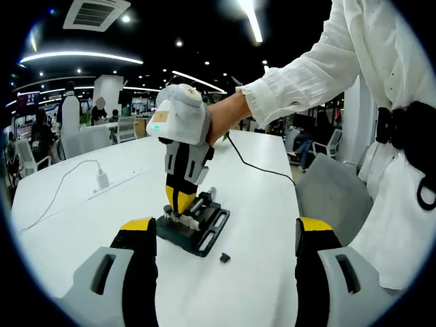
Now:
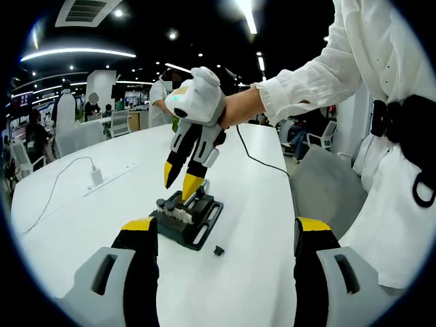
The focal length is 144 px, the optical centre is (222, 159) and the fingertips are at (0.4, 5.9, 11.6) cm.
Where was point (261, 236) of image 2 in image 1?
[266, 244]
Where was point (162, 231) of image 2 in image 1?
[167, 236]
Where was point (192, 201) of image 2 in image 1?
[199, 208]
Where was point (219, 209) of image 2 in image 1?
[226, 217]
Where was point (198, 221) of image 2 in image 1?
[205, 228]
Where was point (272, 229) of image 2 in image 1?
[278, 237]
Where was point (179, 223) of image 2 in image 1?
[186, 229]
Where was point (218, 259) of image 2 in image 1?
[223, 265]
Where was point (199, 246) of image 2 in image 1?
[206, 252]
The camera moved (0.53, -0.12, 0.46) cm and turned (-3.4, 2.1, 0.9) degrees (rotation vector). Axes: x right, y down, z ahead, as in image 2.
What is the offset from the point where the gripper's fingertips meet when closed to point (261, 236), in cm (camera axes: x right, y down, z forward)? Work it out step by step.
Match in image 1: (266, 244)
Lens distortion: too large to triangulate
Depth by eye ≈ 26.1 cm
Right of the camera ≈ 8.1 cm
Down from the camera ≈ 16.2 cm
Offset = (right, down, depth) - fingertips = (8.1, 16.2, 26.1) - (0.4, 5.9, 11.6) = (7.7, 10.3, 14.5) cm
Between the fingers? no
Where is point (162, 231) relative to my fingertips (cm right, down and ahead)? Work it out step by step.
Match in image 1: (167, 236)
Lens distortion: too large to triangulate
Depth by eye ≈ 23.1 cm
Right of the camera ≈ -11.3 cm
Down from the camera ≈ 13.7 cm
Offset = (right, down, depth) - fingertips = (-11.3, 13.7, 23.1) - (0.4, 5.9, 11.6) = (-11.7, 7.8, 11.5) cm
Between the fingers? no
